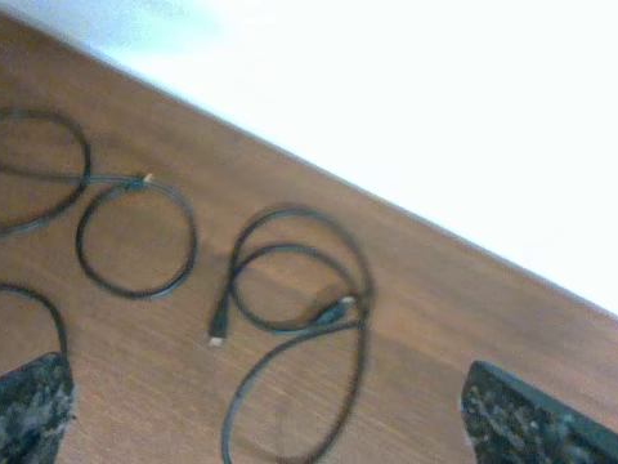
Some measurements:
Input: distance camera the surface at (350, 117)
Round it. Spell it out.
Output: Forty-one centimetres
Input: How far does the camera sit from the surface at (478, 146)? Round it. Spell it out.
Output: Thirty-eight centimetres
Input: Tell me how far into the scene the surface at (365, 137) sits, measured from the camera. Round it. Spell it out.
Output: Forty-three centimetres
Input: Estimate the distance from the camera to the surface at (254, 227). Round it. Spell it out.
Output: Forty-five centimetres
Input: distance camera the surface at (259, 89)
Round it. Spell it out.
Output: Forty-three centimetres
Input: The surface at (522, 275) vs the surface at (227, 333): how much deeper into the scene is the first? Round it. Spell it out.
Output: Ten centimetres
